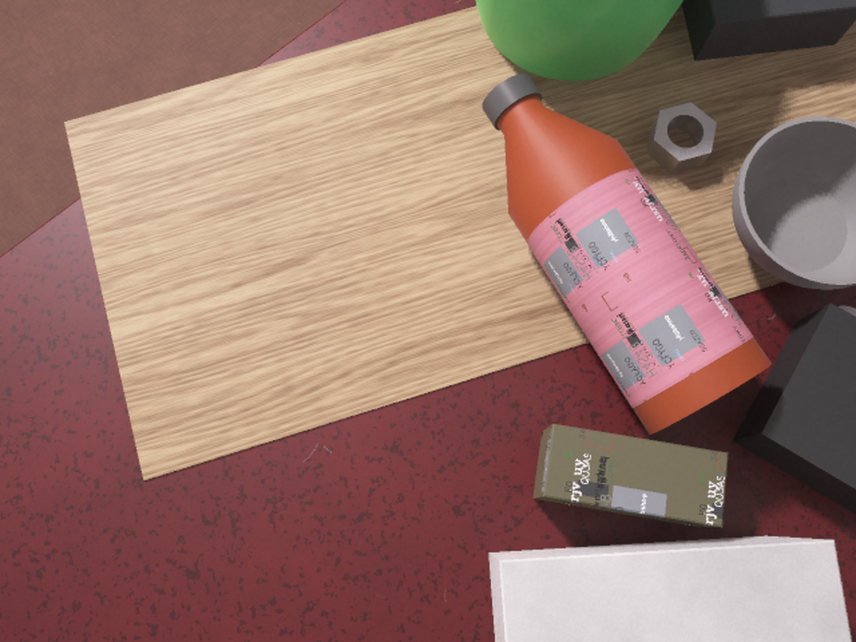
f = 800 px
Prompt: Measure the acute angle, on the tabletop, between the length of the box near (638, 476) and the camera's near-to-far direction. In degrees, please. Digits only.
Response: 78

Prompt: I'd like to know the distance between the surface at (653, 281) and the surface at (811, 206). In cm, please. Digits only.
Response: 13.6

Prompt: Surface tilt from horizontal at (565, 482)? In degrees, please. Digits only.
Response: 0

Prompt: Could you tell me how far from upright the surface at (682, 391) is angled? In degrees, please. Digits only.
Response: 56

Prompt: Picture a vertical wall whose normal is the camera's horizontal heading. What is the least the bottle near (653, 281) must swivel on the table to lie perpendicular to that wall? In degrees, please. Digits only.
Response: 27

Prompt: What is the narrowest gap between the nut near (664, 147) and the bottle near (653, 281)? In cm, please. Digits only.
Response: 3.1

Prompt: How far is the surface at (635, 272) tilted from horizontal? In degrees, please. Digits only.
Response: 13

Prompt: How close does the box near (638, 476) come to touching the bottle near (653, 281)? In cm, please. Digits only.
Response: 0.4

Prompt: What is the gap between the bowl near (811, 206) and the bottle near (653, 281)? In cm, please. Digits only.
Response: 2.8

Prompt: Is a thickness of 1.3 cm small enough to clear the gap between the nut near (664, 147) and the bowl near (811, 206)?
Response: Yes.

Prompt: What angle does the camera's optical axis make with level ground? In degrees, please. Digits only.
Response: 76

